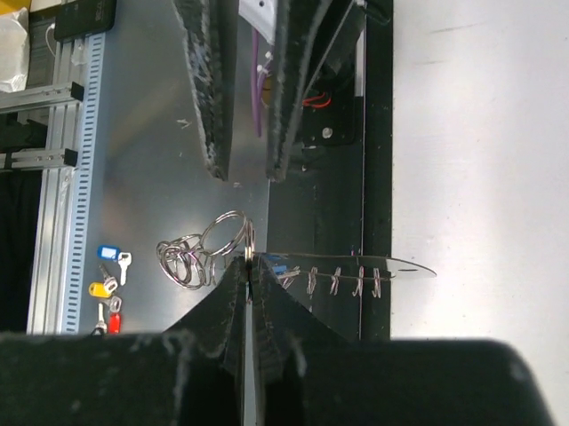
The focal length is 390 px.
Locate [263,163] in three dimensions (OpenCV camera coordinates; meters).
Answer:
(-0.031, -0.071, 0.553)

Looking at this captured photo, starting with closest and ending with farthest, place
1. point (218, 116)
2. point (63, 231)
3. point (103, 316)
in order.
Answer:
point (218, 116)
point (103, 316)
point (63, 231)

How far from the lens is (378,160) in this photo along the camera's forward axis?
1.658ft

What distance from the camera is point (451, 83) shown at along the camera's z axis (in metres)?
0.490

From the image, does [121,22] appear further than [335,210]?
Yes

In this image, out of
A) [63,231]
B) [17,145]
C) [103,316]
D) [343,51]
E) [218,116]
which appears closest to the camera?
[218,116]

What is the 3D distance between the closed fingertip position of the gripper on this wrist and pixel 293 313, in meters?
0.062

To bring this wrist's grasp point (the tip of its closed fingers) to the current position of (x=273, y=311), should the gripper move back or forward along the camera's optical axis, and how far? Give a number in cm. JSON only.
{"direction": "back", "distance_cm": 6.0}

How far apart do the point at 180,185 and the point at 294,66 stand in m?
0.524

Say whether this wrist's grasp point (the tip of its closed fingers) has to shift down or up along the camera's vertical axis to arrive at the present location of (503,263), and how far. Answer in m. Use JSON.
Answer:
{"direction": "down", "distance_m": 0.038}

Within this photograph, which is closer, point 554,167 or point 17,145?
point 554,167

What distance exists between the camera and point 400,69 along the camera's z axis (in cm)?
50.9

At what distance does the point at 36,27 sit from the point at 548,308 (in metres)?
2.418

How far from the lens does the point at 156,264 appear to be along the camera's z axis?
1.939ft

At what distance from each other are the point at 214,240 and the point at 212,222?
2.8cm

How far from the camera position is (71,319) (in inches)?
24.94

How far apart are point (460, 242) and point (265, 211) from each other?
24.8cm

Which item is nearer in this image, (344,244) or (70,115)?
(344,244)

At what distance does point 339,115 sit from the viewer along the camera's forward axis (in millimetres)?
523

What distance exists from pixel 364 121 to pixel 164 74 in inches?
13.60

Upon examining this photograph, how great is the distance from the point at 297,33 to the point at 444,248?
428 mm

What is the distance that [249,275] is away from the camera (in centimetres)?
12.1

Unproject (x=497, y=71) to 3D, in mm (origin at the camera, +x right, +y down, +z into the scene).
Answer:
(251, -168, 475)

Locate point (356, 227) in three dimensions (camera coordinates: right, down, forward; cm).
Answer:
(9.2, 1.9, 50.3)

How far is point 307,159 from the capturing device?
53.3cm

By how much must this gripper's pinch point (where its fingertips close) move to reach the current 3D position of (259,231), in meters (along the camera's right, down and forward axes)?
(-0.023, 0.007, 0.395)

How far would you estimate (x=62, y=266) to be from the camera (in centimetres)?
65.2
